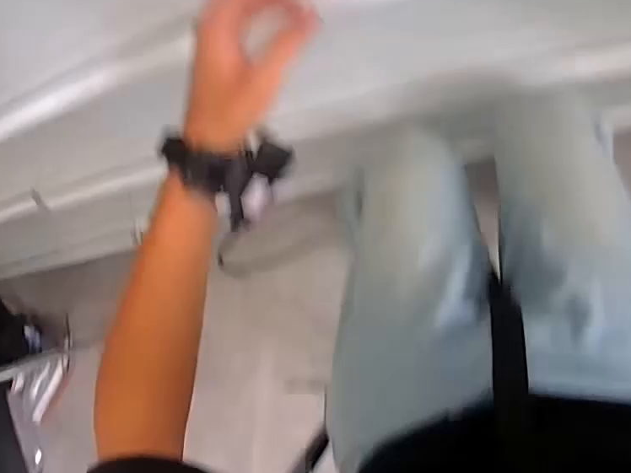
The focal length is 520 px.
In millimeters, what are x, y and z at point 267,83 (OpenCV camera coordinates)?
(-32, -96, 319)

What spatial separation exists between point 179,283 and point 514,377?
29.0cm

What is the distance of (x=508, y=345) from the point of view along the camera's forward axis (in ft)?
1.451

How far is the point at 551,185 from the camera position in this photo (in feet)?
1.601

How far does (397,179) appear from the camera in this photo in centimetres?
58.0

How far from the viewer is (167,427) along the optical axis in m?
0.383

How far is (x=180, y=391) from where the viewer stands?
39.0 cm

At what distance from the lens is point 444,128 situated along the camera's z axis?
0.571 m

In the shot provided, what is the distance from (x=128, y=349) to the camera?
355mm

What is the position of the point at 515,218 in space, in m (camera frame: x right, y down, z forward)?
(0.215, -0.018, 0.530)

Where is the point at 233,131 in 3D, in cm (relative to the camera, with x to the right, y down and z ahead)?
(-5.5, -6.9, 33.7)

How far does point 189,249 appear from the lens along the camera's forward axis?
35.6 centimetres

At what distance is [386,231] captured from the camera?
0.564m
